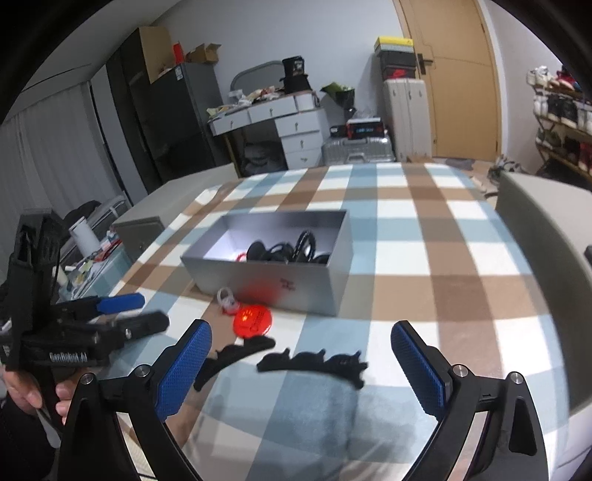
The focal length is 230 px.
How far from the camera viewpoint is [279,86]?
163.9 centimetres

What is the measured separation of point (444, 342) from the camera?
16.0cm

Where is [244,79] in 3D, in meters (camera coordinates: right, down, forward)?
(-0.556, -1.697, 1.639)

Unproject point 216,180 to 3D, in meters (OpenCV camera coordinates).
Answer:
(-0.273, -0.244, 0.661)

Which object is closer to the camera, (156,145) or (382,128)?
(382,128)

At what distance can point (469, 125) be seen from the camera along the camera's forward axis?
143.7 centimetres

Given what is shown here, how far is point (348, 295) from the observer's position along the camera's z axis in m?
0.23

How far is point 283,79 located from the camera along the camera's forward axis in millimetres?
1370

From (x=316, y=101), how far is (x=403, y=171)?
4.827 ft

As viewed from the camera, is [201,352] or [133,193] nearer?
[201,352]

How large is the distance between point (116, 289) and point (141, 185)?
2826mm

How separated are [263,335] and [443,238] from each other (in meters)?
0.25

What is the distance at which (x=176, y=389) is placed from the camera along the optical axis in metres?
0.07

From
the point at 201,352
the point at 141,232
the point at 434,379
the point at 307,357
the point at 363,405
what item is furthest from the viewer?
the point at 141,232

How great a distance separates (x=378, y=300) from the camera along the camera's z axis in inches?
8.52

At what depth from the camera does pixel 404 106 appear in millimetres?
1191

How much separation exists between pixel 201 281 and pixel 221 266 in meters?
0.06
